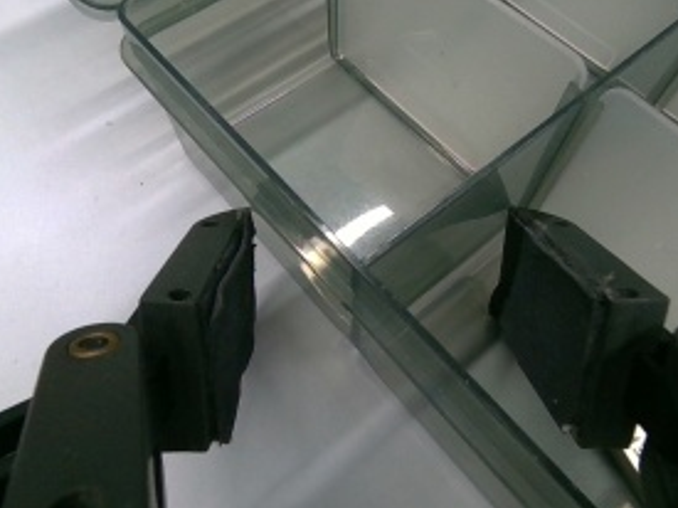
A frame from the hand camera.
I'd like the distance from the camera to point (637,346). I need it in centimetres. Roughly 6 cm.
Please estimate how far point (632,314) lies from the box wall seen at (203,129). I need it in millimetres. Roughly 66 mm.
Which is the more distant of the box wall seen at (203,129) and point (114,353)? The box wall seen at (203,129).
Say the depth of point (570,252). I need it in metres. Roughly 0.07 m.
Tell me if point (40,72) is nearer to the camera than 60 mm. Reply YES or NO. NO.
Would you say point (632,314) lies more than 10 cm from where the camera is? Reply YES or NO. NO.
